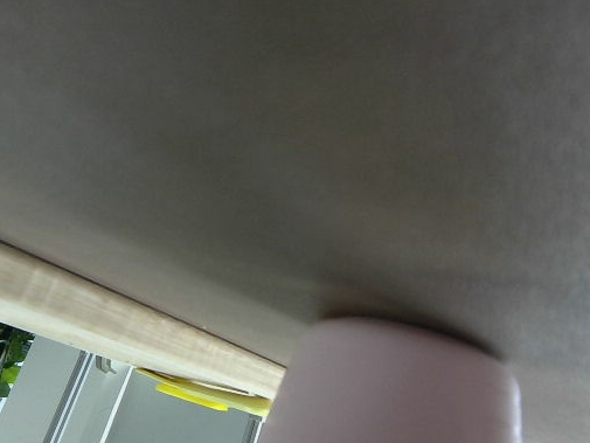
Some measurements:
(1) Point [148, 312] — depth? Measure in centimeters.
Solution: Approximately 22.2 centimeters
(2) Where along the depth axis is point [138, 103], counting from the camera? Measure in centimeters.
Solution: Approximately 6.6 centimeters
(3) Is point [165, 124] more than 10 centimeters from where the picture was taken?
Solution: Nope
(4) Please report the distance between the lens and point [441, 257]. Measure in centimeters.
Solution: Approximately 8.4 centimeters
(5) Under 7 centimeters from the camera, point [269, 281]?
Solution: Nope
